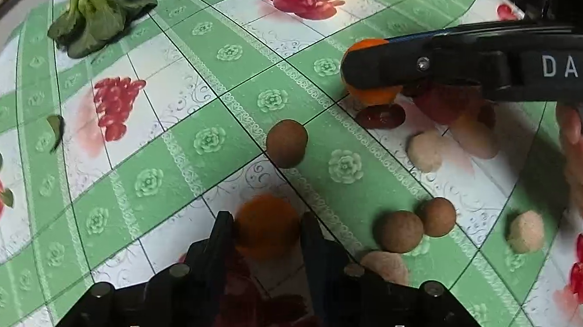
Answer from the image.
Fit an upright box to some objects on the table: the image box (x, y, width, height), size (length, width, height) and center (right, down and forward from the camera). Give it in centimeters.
- round brown fruit: [420, 197, 36, 40], [1.8, 1.7, 2.1], [7.4, 3.0, 12.5] cm
- round brown fruit: [375, 211, 49, 43], [2.1, 1.8, 1.9], [5.3, 3.6, 12.4] cm
- round brown fruit: [266, 119, 42, 49], [2.0, 1.9, 2.3], [-0.2, -0.9, 14.7] cm

